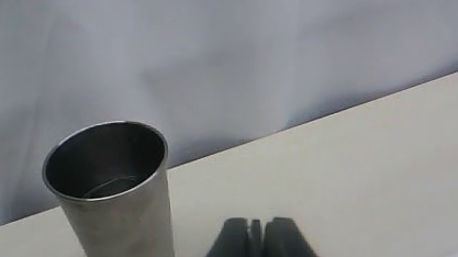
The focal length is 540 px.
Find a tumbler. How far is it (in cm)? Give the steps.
Location: (116, 210)
Edge pixels: (78, 238), (167, 188)
Apparent size = √((167 − 78)² + (238 − 188)²) = 102 px
Real size ≈ 7.7 cm
Distance = focal length × real size / apparent size = 540 × 7.7 / 102 = 40.8 cm
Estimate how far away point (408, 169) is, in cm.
58.9
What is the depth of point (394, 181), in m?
0.57
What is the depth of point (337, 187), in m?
0.57
